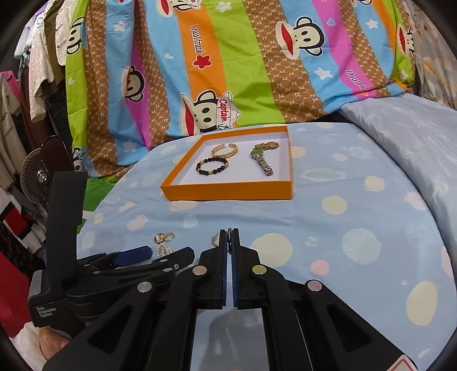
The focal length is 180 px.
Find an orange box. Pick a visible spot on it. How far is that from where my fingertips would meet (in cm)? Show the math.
Where the fingertips would meet: at (231, 240), depth ≈ 12.9 cm
Orange box: at (228, 192), depth ≈ 24.9 cm
Ahead = object depth - fingertip depth = 24.9 - 12.9 = 12.0 cm
Right of the fingertips ≈ -0.2 cm
Down from the fingertips ≈ -3.6 cm
Total distance = √(ahead² + right² + down²) = √(12.0² + (-0.2)² + (-3.6)²) = 12.5 cm
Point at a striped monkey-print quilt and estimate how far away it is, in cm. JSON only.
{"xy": [228, 57], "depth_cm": 50.6}
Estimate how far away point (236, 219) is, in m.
0.228
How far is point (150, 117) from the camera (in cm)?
64.5
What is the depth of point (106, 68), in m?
0.426
